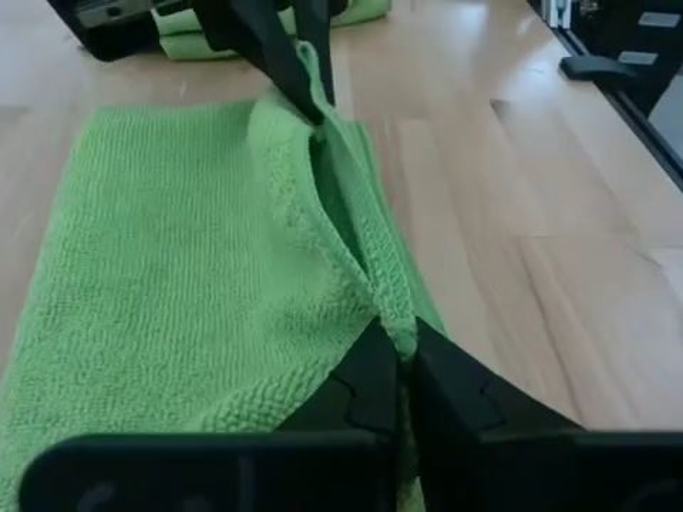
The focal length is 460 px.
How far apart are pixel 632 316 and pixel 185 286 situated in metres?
0.187

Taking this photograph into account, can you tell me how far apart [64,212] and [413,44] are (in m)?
0.281

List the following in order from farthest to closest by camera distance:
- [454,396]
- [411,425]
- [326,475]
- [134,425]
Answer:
[134,425], [411,425], [454,396], [326,475]

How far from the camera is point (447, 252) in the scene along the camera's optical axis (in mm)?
211

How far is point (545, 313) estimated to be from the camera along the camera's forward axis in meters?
0.191

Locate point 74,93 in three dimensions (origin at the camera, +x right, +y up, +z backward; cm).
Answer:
(-16.1, 9.8, -28.2)

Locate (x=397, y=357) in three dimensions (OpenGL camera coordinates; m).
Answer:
(0.010, -0.019, -0.084)

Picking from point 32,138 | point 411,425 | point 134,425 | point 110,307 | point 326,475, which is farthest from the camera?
point 32,138

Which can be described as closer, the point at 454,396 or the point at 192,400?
the point at 454,396

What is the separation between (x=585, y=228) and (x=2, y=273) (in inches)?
10.42

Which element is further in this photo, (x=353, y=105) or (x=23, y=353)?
(x=353, y=105)

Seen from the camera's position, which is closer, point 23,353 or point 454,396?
point 454,396

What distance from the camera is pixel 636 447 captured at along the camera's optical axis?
0.111 feet

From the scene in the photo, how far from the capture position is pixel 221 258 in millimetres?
191

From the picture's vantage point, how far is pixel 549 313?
0.627ft

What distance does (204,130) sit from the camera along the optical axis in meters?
0.245

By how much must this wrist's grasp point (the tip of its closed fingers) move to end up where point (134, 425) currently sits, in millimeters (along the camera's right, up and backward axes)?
(-77, -32, -33)

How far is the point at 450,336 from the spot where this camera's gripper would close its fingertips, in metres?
0.078

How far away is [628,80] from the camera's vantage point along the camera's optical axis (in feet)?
1.134

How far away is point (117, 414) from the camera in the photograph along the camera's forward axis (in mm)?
144

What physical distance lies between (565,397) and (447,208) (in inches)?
4.15

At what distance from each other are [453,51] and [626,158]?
0.156 m

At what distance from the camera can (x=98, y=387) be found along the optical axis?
0.492 feet

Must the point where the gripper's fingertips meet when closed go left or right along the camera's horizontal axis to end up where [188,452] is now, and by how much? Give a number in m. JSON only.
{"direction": "left", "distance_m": 0.025}

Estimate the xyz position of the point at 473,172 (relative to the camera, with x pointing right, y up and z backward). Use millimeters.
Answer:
(73, 46, -254)

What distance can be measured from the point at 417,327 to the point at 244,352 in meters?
0.082

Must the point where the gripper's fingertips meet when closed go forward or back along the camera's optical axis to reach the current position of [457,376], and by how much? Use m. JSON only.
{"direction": "back", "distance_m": 0.036}
